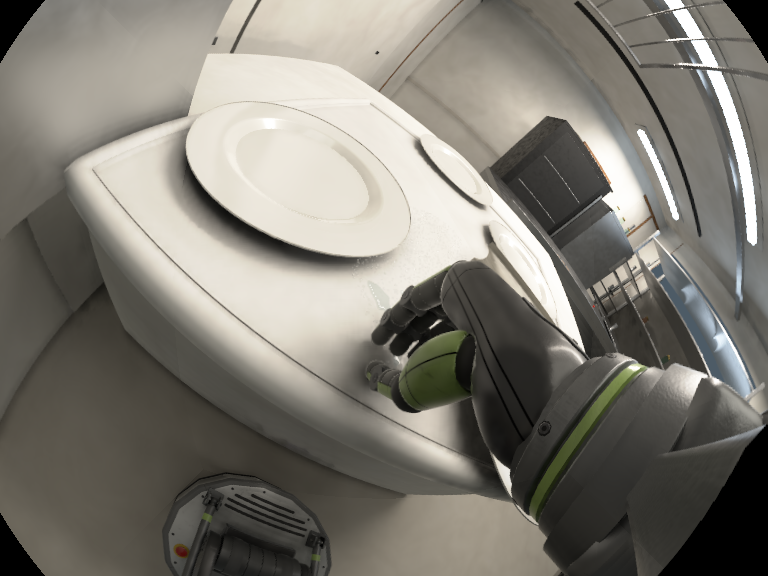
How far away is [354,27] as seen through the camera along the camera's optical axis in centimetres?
97.2

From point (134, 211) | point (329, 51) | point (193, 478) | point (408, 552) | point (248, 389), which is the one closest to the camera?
point (134, 211)

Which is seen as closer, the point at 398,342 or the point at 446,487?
the point at 398,342

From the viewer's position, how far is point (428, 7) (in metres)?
1.277

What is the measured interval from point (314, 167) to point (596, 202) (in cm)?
337.2

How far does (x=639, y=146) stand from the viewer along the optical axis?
226.4cm

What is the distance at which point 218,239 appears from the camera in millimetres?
169

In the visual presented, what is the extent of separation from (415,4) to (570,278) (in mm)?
2326

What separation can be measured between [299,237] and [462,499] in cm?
168.6

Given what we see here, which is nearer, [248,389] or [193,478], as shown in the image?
[248,389]

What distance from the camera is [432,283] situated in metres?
0.153

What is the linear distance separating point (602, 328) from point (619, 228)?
1.506 meters

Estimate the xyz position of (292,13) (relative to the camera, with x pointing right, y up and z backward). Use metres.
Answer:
(-0.344, 1.032, -0.583)

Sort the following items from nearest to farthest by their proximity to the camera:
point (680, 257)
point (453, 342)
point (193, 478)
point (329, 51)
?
point (453, 342), point (193, 478), point (329, 51), point (680, 257)

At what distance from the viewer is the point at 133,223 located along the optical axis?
0.403ft

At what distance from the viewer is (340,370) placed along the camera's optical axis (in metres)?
0.177

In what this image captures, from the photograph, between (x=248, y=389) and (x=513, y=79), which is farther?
(x=513, y=79)

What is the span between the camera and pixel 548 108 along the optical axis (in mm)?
2684

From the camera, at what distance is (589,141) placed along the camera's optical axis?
8.989 feet

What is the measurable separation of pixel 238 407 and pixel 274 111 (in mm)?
764

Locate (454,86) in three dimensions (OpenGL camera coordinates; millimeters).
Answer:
(979, 2798, -2901)

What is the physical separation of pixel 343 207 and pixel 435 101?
12.788 ft

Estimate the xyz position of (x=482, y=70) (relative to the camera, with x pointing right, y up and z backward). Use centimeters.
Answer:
(134.4, 296.9, -263.8)
